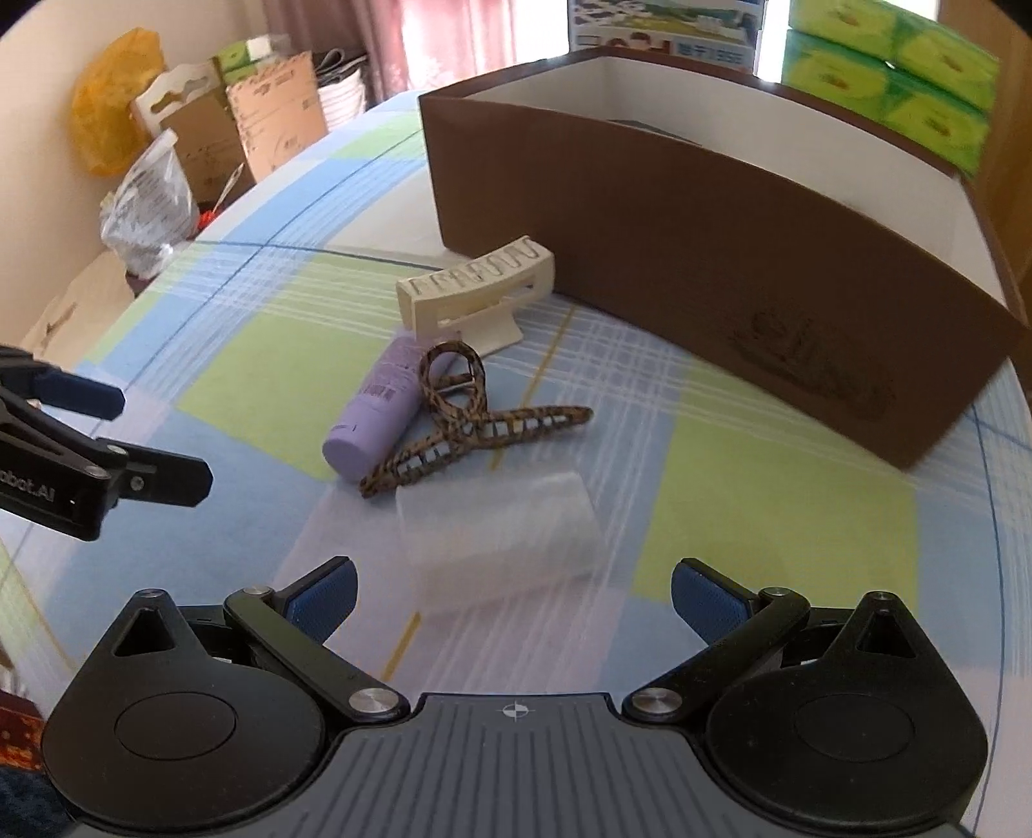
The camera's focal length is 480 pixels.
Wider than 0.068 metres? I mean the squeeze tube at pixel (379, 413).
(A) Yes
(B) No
(B)
